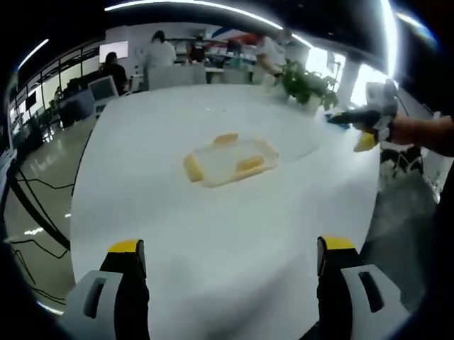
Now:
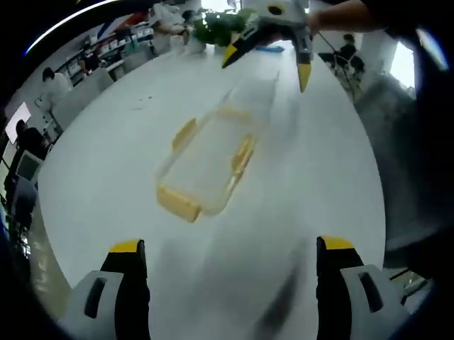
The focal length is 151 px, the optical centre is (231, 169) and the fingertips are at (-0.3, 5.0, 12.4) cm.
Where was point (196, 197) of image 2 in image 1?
[206, 171]
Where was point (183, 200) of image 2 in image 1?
[197, 167]
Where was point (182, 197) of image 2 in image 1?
[198, 166]
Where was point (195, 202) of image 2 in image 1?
[202, 173]
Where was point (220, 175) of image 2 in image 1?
[228, 170]
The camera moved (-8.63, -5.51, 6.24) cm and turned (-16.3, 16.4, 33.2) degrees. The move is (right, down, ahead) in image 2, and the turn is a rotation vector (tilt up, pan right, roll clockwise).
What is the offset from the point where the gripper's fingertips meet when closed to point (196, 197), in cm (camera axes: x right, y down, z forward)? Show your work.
Match in image 1: (206, 171)
Lens distortion: small
Without the rotation = (206, 171) rotated by (16.3, -16.4, -33.2) degrees = (152, 156)
Shift in x = 152 - 196 = -44 px
Pixels from centre = 152 - 231 = -79 px
Depth = (focal length * move right - pixels from centre * move ahead) / shift = (151 * (-8.63) - (-79) * 6.24) / (-44) = (-1303.13 - (-492.96)) / (-44) = -810.17 / (-44) = 18.4 cm
Right of the camera = (x - centre x) * depth / focal length = (196 - 231) * 18.4 / 151 = -4.3 cm
Down from the camera = (y - centre y) * depth / focal length = (197 - 169) * 18.4 / 151 = 3.4 cm
From the fingertips = (right, down, depth) - fingertips = (-4.3, 3.4, 18.4) - (-0.3, 5.0, 12.4) = (-4.0, -1.6, 6.0) cm
Would closing now pinch that exact spot? no
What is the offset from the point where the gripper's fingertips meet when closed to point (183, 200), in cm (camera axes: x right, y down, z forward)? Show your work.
Match in image 1: (197, 167)
Lens distortion: small
Without the rotation = (197, 167) rotated by (16.3, -16.4, -33.2) degrees = (140, 158)
Shift in x = 140 - 183 = -43 px
Pixels from centre = 140 - 231 = -91 px
Depth = (focal length * move right - pixels from centre * move ahead) / shift = (151 * (-8.63) - (-91) * 6.24) / (-43) = (-1303.13 - (-567.84)) / (-43) = -735.29 / (-43) = 17.1 cm
Right of the camera ≈ -5.7 cm
Down from the camera ≈ 3.6 cm
From the fingertips = (right, down, depth) - fingertips = (-5.7, 3.6, 17.1) - (-0.3, 5.0, 12.4) = (-5.4, -1.4, 4.7) cm
Would closing now pinch that exact spot? no
